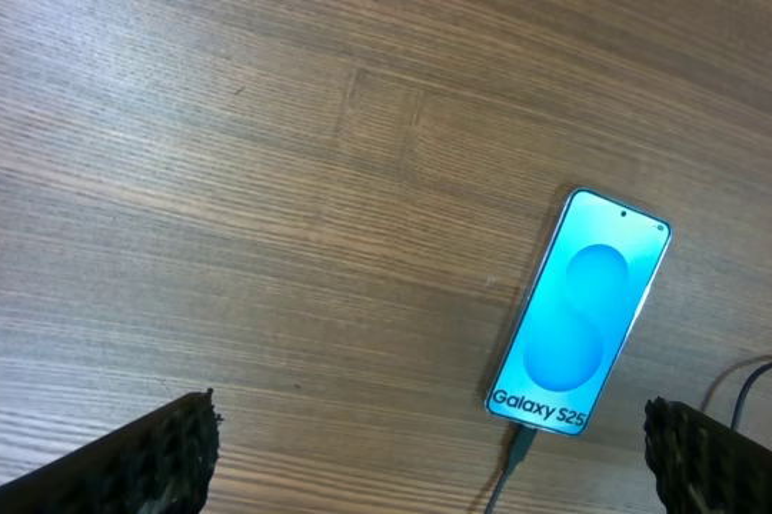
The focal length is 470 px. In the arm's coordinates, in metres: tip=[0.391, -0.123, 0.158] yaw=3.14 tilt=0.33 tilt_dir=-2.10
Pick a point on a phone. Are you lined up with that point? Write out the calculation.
Phone: at (609, 240)
Spot straight below the gripper: (387, 267)
Gap right in the picture ≈ 0.130 m
Gap up in the picture ≈ 0.015 m
Picture right, in the arm's axes = (cos(yaw), sin(yaw)) = (cos(3.14), sin(3.14)) = (-1.000, 0.002)
Picture up, in the arm's axes = (-sin(yaw), cos(yaw)) = (-0.002, -1.000)
Move = gap right * picture right + gap up * picture up = 0.130 * (-1.000, 0.002) + 0.015 * (-0.002, -1.000) = (-0.130, -0.015) m
Goal = tip + move = (0.391, -0.123) + (-0.130, -0.015) = (0.261, -0.138) m
Distance to move = sqrt((-0.130)^2 + (-0.015)^2) = 0.131 m
Lined up (within 0.02 m)? 0.131 >= 0.02, so no
